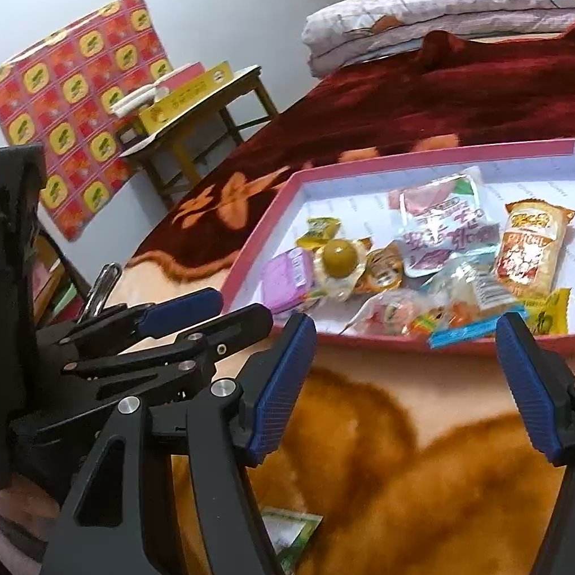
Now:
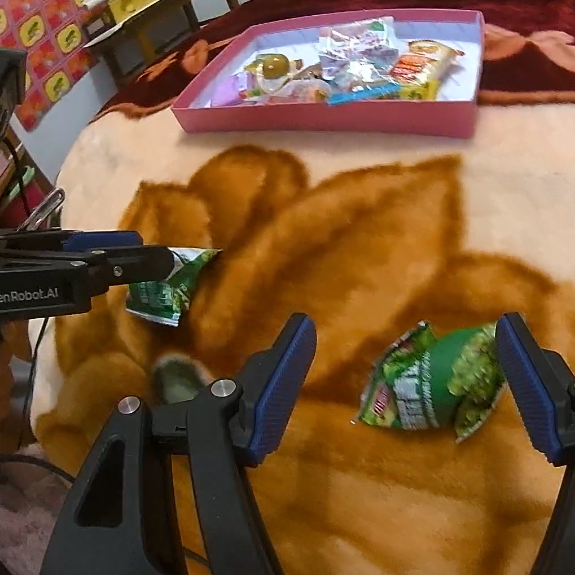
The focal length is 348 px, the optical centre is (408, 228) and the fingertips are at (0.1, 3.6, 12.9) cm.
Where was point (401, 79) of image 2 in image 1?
[516, 285]
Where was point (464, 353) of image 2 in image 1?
out of view
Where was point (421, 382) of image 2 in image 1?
out of view
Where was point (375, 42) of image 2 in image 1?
[466, 214]
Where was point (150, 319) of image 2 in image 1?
out of view
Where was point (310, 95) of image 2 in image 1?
[401, 324]
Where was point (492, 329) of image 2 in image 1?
out of view
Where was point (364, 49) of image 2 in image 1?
[454, 228]
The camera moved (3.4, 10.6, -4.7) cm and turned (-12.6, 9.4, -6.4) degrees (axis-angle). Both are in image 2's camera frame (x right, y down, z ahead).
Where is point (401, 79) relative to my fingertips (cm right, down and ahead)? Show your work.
In image 1: (516, 285)
Lens distortion: too large to triangulate
Estimated depth: about 24.8 cm
Right of the camera: about -0.5 cm
Down from the camera: about -11.3 cm
From the fingertips = (right, down, depth) - fingertips = (-0.5, -11.3, 24.8) - (0.1, 3.6, 12.9) = (-0.6, -14.9, 11.9) cm
Between the fingers? no
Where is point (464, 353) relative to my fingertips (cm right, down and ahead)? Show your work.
In image 1: out of view, so can't triangulate
Estimated depth: about 12.4 cm
Right of the camera: about 2.1 cm
Down from the camera: about 4.7 cm
From the fingertips = (right, down, depth) - fingertips = (2.1, 4.7, 12.4) - (0.1, 3.6, 12.9) = (2.0, 1.1, -0.5) cm
Between the fingers? maybe
